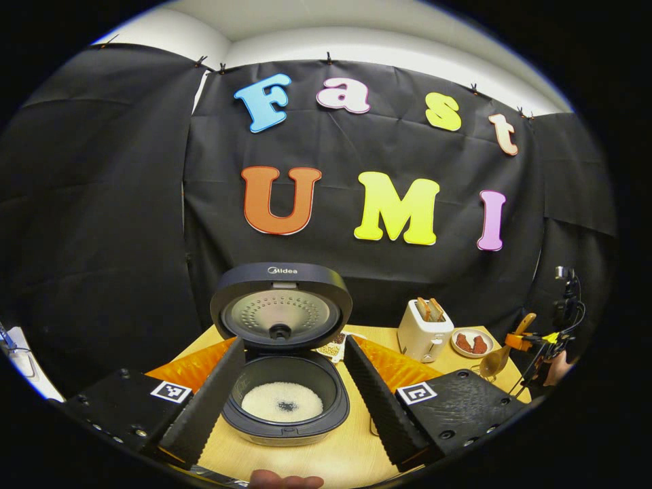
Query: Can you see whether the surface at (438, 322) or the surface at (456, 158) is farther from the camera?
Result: That would be the surface at (456, 158).
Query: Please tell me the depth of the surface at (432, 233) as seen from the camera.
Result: Somewhere near 79.4 centimetres.
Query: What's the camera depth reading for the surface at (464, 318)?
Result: About 78.5 centimetres.
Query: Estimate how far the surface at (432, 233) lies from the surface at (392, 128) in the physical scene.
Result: Straight line: 49.7 centimetres.
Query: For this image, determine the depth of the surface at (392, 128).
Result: Approximately 71.6 centimetres.
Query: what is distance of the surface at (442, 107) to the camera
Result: About 66.3 centimetres.
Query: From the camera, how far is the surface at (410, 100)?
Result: 67.2 centimetres.
